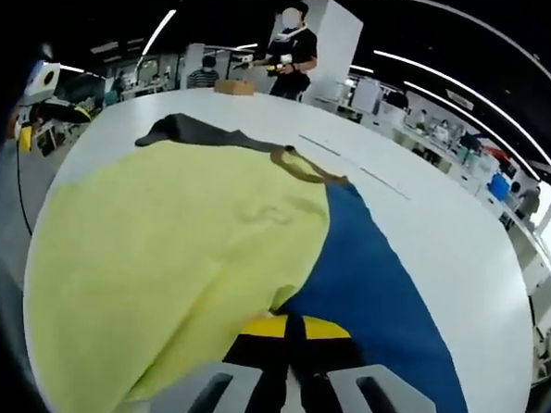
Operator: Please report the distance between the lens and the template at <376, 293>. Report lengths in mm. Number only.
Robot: 135
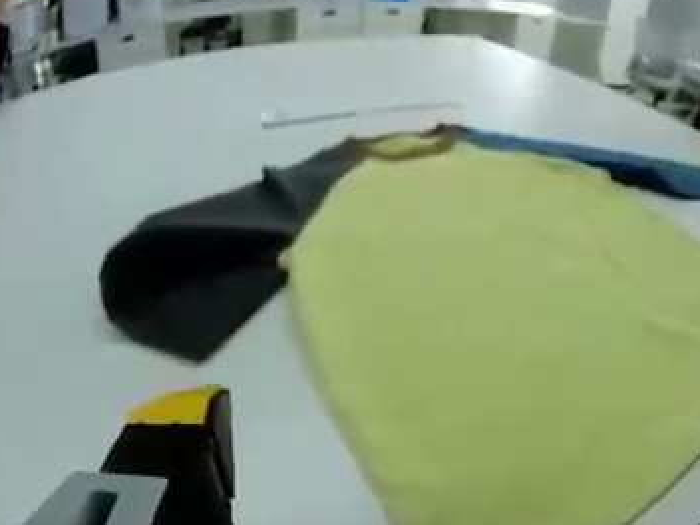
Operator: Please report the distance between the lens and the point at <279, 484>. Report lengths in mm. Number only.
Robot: 185
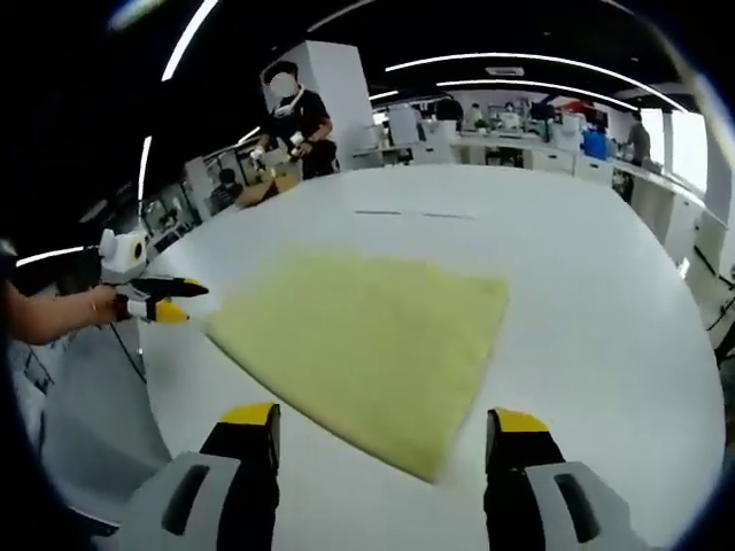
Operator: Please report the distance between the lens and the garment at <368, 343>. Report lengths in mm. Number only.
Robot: 236
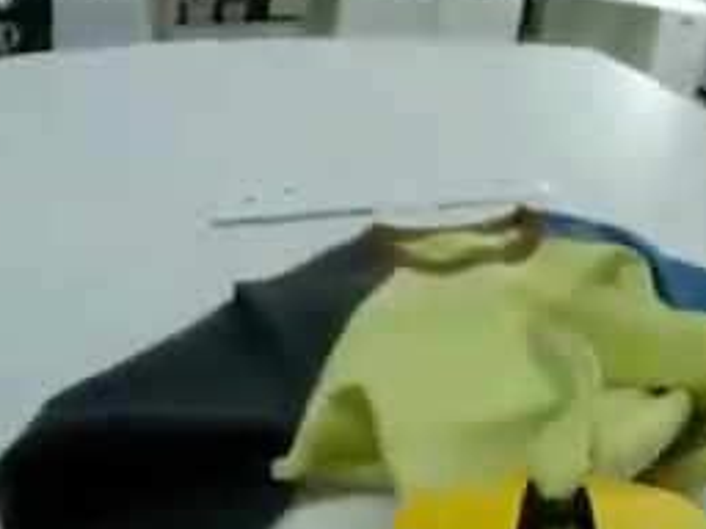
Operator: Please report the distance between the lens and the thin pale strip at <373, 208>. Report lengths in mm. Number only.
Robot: 475
